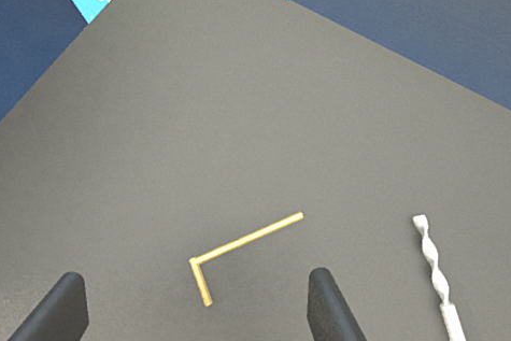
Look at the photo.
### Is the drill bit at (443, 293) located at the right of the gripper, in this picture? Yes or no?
Yes.

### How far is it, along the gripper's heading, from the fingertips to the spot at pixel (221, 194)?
Still 11.5 cm.

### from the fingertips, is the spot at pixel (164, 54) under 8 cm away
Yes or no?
No.

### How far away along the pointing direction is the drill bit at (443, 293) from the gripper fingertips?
7.3 cm ahead.

